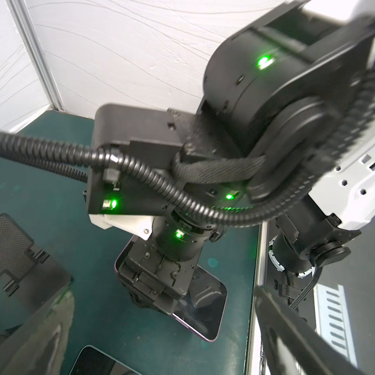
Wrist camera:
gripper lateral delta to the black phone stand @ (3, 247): 0.226 m to the left
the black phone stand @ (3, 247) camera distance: 0.302 m
